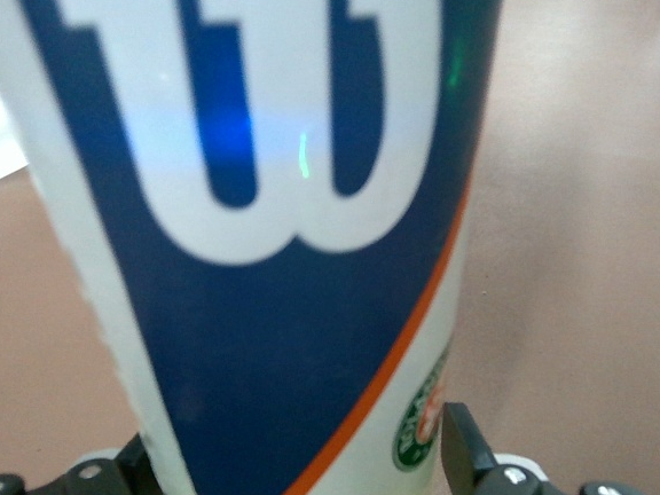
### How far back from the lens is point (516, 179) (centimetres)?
38 cm

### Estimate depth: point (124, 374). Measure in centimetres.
9 cm

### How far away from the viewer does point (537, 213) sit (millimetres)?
341 mm

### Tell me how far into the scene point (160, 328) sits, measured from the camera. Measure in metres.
0.08 m

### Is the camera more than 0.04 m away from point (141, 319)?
yes

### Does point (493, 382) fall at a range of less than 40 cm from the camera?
yes

